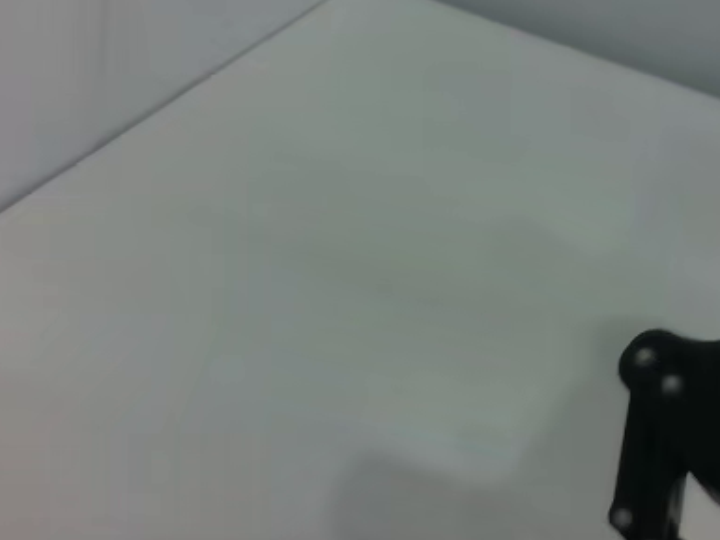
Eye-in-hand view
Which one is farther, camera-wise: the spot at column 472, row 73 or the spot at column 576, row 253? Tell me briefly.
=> the spot at column 472, row 73
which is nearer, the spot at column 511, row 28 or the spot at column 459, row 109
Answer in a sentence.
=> It's the spot at column 459, row 109.
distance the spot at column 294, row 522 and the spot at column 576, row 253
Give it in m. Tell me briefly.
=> roughly 0.259 m
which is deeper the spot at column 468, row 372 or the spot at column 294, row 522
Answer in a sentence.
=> My answer is the spot at column 468, row 372.
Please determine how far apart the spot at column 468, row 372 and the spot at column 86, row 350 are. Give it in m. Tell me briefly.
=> Roughly 0.164 m.
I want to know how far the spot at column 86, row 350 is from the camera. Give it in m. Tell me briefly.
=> 0.464 m, roughly.
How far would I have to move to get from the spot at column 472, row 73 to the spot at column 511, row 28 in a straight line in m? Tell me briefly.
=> Roughly 0.100 m in a straight line.
